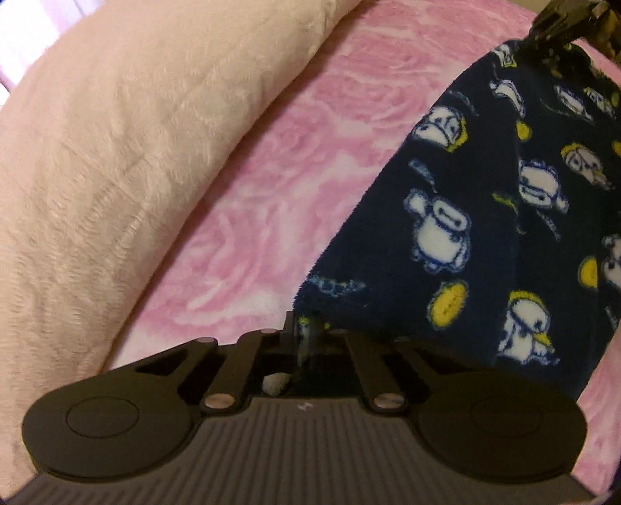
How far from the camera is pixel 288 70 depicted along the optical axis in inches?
9.53

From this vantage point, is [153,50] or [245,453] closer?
[245,453]

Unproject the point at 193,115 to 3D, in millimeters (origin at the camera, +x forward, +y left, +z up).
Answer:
(198, 85, 105)

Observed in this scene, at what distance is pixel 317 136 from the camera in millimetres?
238

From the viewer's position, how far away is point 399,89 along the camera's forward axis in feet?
0.830

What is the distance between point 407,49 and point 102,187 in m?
0.366

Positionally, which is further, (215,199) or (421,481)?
(215,199)

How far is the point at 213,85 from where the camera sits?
20.2cm

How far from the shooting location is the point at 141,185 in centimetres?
18.3

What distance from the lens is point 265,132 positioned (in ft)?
0.817

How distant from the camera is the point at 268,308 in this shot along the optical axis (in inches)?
7.36

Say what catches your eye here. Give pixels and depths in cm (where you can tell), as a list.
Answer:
- navy fleece garment (446, 232)
- duvet (97, 155): 17.1 cm

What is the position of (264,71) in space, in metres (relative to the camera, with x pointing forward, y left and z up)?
(0.222, 0.033, 0.159)

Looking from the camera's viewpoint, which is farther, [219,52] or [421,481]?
[219,52]

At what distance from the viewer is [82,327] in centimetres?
16.3

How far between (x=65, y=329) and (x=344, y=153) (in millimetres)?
259

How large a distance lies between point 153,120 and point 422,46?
0.333 meters

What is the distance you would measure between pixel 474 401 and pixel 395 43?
1.297 feet
